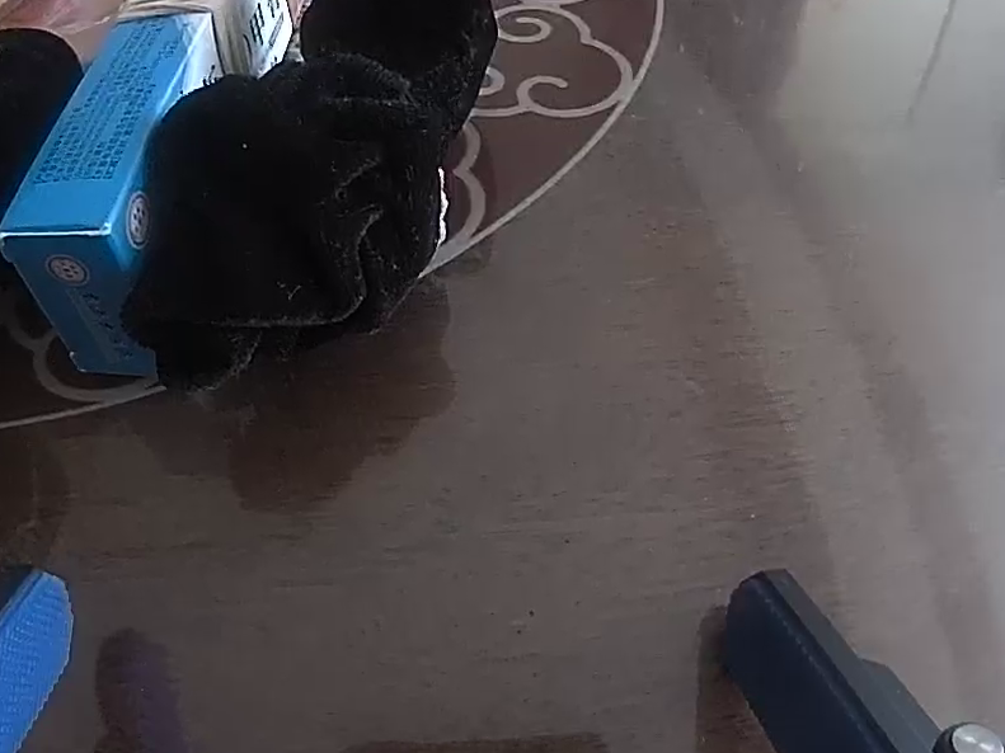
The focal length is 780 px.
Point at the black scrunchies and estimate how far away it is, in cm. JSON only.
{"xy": [317, 187], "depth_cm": 11.1}
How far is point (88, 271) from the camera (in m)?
0.117
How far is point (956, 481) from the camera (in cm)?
11.8
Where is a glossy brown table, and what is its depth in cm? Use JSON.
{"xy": [887, 238], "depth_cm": 15.0}
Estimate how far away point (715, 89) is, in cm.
18.1
